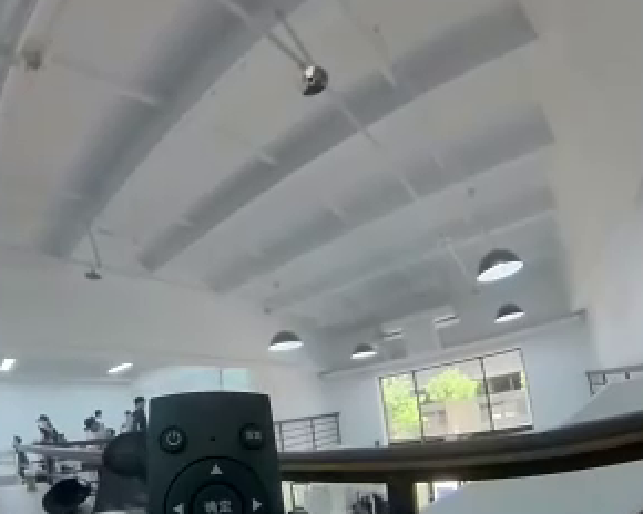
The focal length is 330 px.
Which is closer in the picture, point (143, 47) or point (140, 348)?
point (143, 47)

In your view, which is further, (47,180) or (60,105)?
(47,180)

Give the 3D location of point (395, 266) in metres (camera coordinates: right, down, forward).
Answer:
(1.187, 0.140, 5.627)

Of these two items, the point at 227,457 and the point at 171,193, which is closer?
the point at 227,457

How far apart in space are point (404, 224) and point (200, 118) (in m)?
3.132

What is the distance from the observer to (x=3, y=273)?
295.7cm

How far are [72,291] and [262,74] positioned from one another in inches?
133.58

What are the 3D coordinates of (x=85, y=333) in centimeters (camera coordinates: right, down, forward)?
(-295.0, 85.0, 348.2)

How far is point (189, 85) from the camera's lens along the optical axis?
8.560 feet

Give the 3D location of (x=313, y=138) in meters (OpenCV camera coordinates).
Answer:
(-0.050, -1.239, 3.652)

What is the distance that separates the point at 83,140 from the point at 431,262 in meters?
5.161

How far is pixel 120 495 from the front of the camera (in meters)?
0.850

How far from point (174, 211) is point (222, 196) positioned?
61.2cm

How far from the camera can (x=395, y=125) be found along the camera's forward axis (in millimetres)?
3617

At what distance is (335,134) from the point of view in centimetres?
355.8

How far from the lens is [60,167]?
2.645 metres

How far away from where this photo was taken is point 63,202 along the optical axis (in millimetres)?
2992

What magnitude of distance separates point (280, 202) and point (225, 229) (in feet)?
2.593

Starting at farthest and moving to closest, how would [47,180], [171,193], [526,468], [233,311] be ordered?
[233,311] → [171,193] → [47,180] → [526,468]

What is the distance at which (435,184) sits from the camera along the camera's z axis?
14.466 ft

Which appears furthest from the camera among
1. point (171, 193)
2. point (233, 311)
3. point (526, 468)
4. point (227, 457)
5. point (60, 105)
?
point (233, 311)

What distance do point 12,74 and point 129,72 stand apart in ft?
2.847

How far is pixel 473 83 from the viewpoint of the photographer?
3.305m
